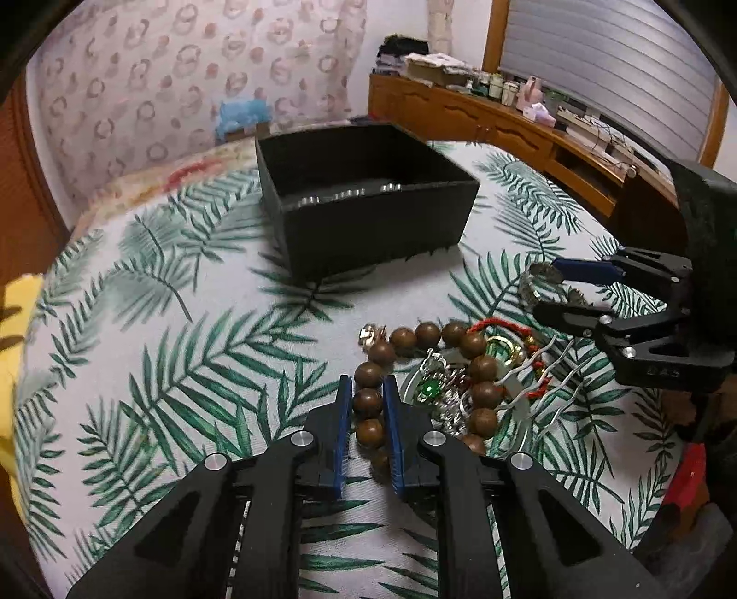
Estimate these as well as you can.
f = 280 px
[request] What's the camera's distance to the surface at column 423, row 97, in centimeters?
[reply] 136.4 centimeters
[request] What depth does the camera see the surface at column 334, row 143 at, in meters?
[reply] 0.217 meters
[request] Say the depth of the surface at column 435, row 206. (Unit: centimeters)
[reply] 16.3 centimeters
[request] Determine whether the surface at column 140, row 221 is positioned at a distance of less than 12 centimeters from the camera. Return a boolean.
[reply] false
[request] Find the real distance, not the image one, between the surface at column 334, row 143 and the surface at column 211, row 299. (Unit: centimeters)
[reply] 16.7 centimeters
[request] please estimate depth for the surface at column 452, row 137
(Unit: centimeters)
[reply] 134.7 centimeters
